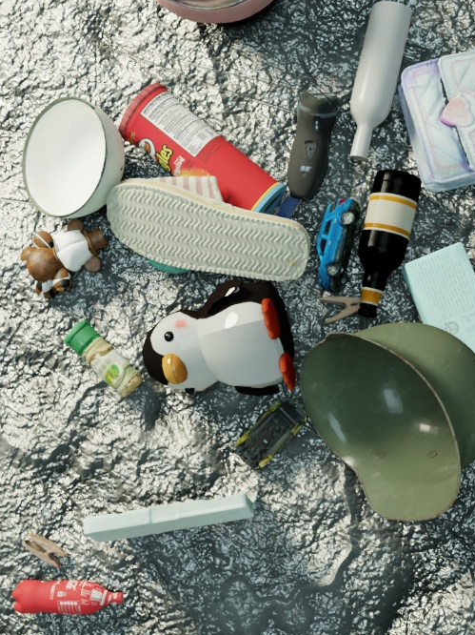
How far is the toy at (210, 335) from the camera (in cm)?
109.3
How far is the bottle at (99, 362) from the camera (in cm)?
113.7
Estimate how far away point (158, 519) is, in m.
1.040
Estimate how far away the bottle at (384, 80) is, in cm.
111.1
